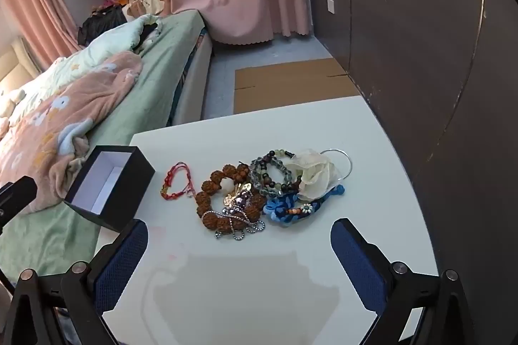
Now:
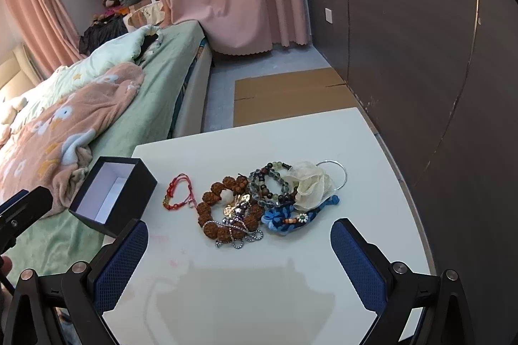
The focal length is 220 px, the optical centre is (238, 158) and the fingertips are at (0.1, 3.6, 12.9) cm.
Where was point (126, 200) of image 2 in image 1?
[122, 190]
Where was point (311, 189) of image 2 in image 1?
[315, 178]
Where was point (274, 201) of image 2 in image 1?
[276, 191]
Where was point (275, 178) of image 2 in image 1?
[278, 166]
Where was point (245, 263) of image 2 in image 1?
[246, 254]
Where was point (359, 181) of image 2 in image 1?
[365, 171]
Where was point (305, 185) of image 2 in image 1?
[309, 174]
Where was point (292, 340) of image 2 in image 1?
[294, 336]
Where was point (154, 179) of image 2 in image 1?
[152, 168]
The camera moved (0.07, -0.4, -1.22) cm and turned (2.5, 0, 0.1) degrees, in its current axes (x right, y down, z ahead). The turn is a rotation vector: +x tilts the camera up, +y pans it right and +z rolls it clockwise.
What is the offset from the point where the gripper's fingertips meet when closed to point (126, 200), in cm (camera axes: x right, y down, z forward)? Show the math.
Same point in image 1: (122, 190)
Lens distortion: too large to triangulate
Depth by eye ≈ 27.4 cm
Right of the camera ≈ -15.6 cm
Down from the camera ≈ 5.9 cm
From the fingertips = (right, down, depth) - fingertips = (-15.6, 5.9, 27.4) - (0.1, 3.6, 12.9) = (-15.7, 2.3, 14.5) cm
Between the fingers? no
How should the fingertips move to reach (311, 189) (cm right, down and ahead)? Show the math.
Same point in image 1: (315, 178)
Lens distortion: small
Corrected for the turn = (315, 178) rotated by (-2.5, 0, -0.1) degrees = (315, 188)
Shift in x = 315 - 311 = 4 px, too small to triangulate
Depth by eye ≈ 23.8 cm
Right of the camera ≈ 8.2 cm
Down from the camera ≈ 3.6 cm
From the fingertips = (right, down, depth) - fingertips = (8.2, 3.6, 23.8) - (0.1, 3.6, 12.9) = (8.1, 0.0, 10.9) cm
Between the fingers? no
